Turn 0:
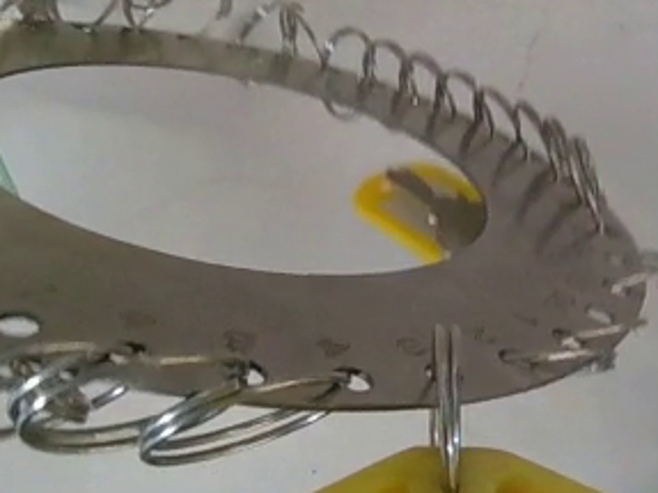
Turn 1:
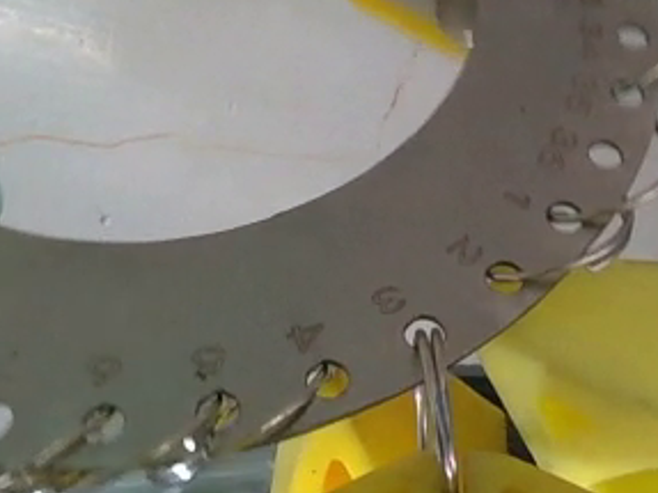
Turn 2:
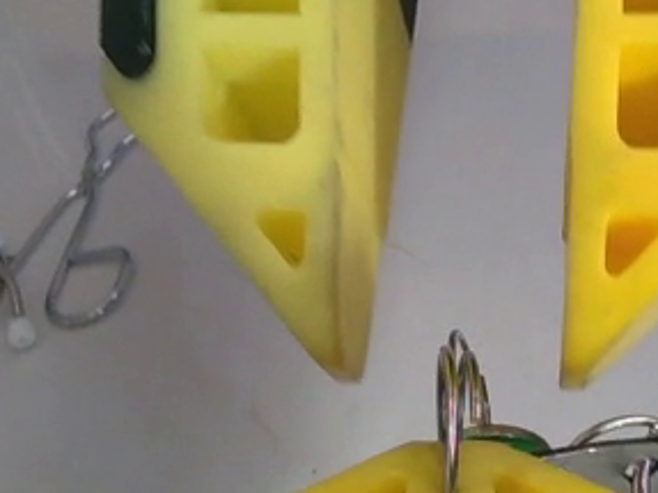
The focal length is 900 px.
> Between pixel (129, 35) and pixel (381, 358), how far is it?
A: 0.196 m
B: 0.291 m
B
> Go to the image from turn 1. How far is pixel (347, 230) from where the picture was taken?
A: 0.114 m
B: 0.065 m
A
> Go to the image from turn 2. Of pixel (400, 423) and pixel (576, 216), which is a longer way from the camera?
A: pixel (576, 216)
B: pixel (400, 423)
B
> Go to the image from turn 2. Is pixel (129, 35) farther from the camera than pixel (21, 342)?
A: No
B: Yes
A
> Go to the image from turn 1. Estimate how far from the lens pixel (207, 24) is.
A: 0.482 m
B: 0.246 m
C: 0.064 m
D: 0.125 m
B
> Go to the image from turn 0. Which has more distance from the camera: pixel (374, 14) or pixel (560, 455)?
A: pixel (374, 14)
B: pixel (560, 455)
B
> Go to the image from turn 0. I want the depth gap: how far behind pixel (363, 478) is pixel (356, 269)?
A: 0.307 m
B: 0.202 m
B
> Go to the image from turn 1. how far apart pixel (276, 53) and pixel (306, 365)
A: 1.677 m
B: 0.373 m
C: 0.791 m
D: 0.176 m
D
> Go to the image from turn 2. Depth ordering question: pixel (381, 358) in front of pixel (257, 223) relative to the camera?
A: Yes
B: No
B
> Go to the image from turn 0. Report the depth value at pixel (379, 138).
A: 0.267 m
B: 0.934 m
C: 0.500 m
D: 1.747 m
A
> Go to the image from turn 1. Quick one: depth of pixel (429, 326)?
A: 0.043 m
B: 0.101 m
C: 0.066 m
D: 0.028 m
B
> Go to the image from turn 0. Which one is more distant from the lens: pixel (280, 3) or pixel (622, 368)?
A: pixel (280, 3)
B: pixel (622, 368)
B
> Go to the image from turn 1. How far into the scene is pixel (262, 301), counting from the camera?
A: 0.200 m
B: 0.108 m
B
